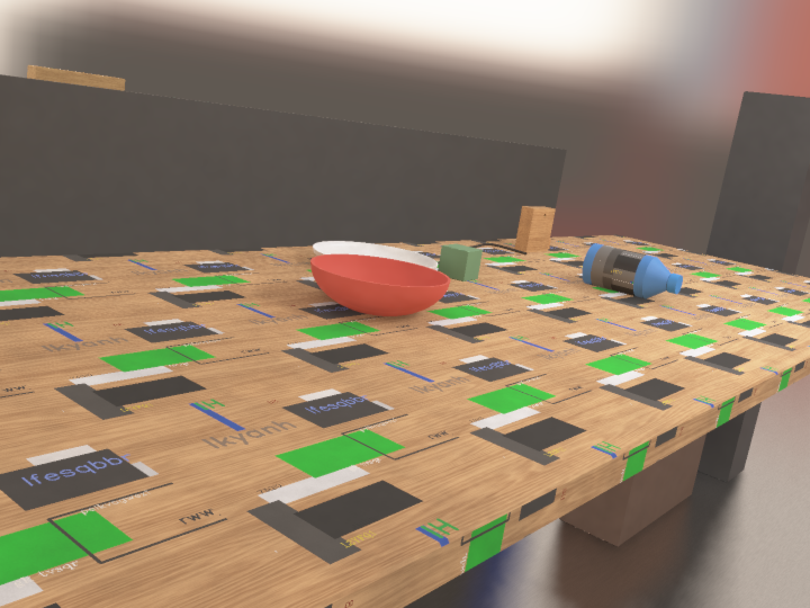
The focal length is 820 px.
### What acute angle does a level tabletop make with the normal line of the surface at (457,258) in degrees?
0 degrees

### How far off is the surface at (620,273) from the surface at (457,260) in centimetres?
26.6 cm

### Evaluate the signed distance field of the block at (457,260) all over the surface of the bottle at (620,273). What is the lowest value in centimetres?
18.6 cm

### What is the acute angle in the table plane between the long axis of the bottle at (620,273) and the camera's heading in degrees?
56 degrees

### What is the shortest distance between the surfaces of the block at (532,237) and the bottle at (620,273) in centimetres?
23.5 cm

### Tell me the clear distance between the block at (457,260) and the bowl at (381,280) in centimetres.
18.5 cm

